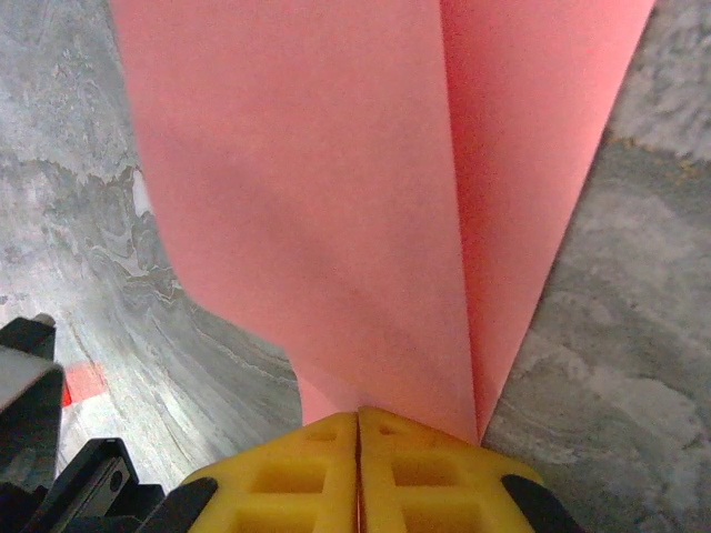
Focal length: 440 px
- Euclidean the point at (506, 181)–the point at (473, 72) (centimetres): 1.6
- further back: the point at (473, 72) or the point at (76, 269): point at (76, 269)
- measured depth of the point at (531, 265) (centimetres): 6.1
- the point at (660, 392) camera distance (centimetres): 5.3
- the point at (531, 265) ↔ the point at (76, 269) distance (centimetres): 29.0
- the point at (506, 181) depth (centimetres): 6.1
